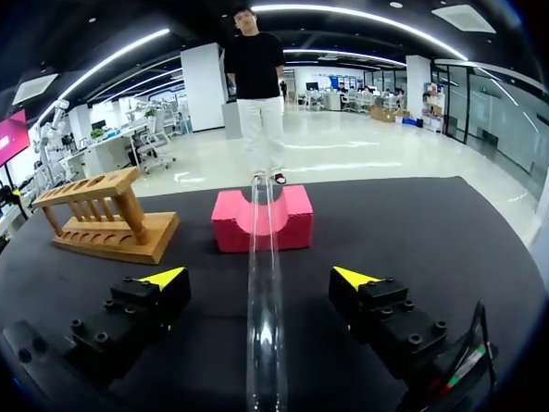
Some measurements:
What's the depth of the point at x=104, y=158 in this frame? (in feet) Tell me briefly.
It's roughly 8.1 feet from the lens.
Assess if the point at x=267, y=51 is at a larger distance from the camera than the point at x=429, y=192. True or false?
True
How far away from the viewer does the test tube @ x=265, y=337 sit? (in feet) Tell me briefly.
The camera is 0.3 feet from the test tube @ x=265, y=337.
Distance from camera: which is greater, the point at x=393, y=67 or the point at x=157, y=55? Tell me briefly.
Looks like the point at x=393, y=67.
